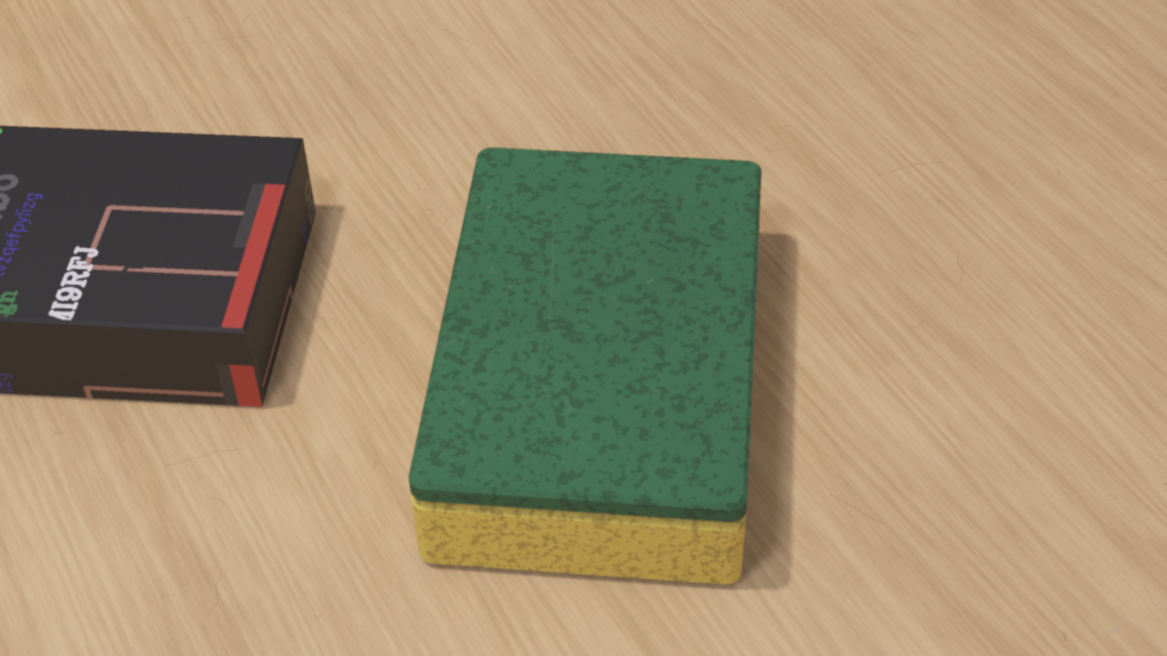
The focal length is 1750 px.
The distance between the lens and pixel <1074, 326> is 42.7 centimeters.
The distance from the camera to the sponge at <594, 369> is 38.1 centimeters.
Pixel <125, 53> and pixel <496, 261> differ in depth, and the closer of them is pixel <496, 261>.
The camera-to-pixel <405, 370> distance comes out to 42.1 centimeters.
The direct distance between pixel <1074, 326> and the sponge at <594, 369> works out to 12.6 centimeters.
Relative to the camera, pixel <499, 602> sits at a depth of 37.4 centimeters.
